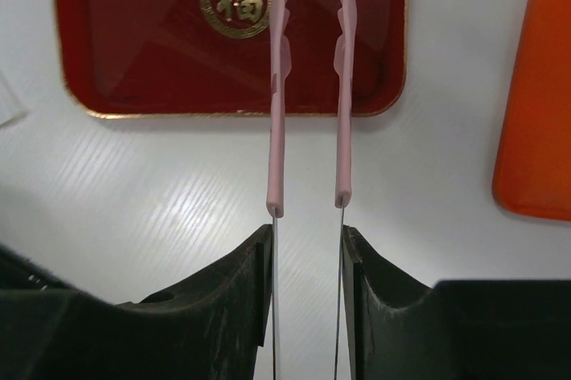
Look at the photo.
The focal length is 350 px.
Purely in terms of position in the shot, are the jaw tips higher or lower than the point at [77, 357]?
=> higher
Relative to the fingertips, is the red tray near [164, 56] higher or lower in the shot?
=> higher
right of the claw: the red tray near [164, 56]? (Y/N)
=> N
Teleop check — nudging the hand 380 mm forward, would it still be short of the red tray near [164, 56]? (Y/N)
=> N
